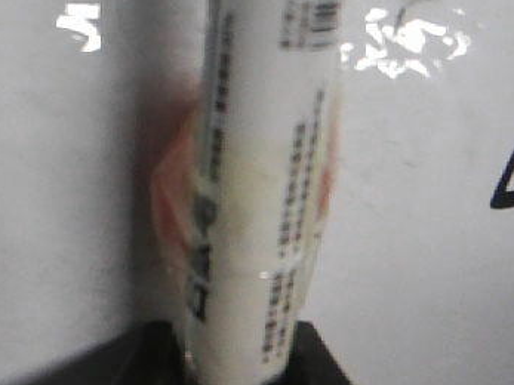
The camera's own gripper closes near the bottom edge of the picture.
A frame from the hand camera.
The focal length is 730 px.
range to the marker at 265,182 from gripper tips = 4.2 centimeters
